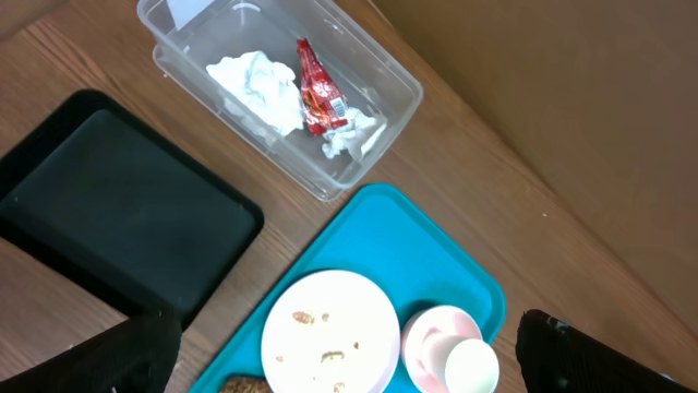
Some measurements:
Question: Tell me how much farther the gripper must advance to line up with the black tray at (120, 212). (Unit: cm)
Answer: About 31 centimetres

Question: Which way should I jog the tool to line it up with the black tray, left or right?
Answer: Left

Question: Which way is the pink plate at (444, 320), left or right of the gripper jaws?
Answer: Right

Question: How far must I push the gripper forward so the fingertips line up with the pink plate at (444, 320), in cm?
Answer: About 29 centimetres

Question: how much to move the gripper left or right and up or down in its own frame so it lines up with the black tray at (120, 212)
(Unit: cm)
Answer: 28 centimetres left and 13 centimetres down

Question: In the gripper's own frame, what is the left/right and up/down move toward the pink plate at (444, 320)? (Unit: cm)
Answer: 13 centimetres right and 30 centimetres down

